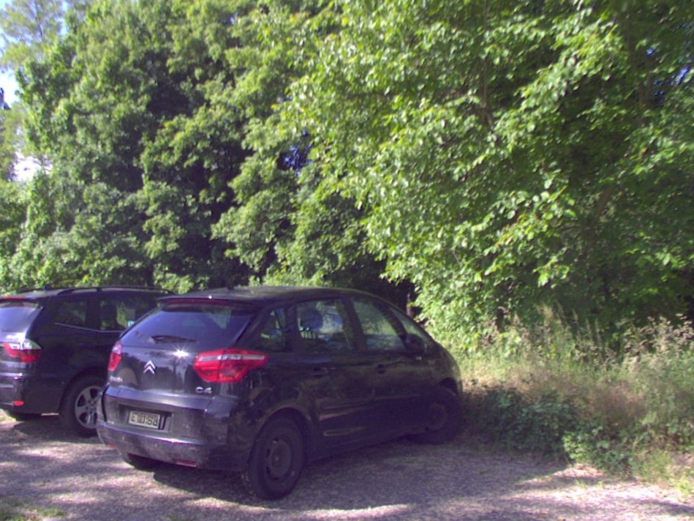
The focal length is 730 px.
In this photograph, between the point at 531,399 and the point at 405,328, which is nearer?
the point at 405,328

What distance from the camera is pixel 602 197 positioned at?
14244mm

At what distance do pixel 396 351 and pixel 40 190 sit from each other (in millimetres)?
25989

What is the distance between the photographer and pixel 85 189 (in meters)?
28.0

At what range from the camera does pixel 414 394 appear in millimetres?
8733

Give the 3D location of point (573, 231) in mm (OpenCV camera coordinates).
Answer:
(3861, -470, 13518)

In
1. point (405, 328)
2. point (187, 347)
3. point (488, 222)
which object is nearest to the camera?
point (187, 347)

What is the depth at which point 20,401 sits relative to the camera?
287 inches

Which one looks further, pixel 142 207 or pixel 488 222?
pixel 142 207

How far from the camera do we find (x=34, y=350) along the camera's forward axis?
7.37m

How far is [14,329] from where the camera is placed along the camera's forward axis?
24.4ft

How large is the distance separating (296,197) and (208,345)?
18.4 m

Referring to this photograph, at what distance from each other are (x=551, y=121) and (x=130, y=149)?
2096 centimetres

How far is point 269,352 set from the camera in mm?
5666

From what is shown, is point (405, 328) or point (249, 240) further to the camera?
point (249, 240)

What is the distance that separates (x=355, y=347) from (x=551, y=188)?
669 cm

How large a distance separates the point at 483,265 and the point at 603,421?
700cm

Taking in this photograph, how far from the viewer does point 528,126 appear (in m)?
11.5

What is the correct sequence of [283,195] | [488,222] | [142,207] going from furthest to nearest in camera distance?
[142,207] > [283,195] > [488,222]

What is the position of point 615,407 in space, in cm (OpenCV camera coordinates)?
(267, 145, 787)

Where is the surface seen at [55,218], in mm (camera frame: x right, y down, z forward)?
(-13166, -1884, 31613)

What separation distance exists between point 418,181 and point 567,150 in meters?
2.39

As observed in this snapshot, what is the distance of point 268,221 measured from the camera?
22.3 meters
